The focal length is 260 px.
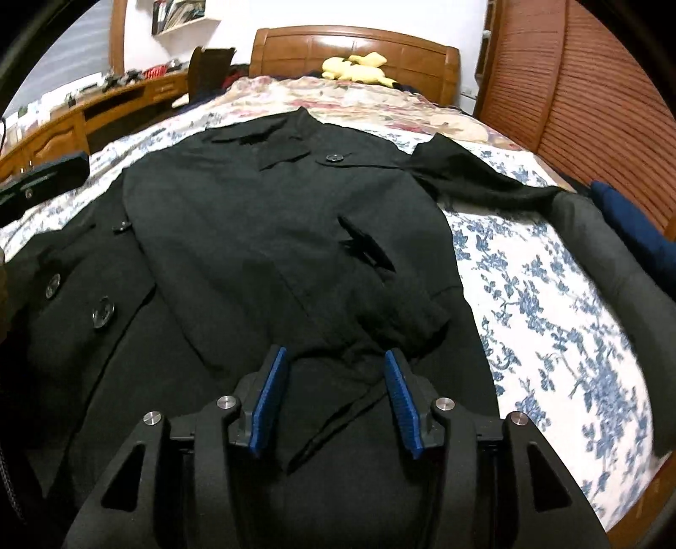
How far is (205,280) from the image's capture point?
0.143 metres

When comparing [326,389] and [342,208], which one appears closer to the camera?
[326,389]

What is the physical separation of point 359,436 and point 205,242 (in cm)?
15.5

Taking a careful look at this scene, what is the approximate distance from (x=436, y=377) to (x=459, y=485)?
78 mm

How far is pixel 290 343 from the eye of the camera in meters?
0.123

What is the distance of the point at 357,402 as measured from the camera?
10.8cm

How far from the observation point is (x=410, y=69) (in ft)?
3.740

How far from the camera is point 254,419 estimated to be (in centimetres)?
6.6

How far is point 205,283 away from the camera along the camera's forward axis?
14.1 centimetres

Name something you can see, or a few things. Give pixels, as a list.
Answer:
- bed [549, 296]

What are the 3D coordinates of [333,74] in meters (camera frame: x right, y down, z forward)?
(-0.017, -1.192, 1.103)

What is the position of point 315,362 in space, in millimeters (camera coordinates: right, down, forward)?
(-10, 37, 119)

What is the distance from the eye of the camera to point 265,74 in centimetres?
122.1

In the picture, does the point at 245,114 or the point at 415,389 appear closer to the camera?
the point at 415,389

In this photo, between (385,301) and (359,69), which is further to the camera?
(359,69)

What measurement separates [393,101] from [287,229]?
4.226ft

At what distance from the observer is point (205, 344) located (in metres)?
0.118

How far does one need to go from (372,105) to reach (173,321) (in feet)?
3.967
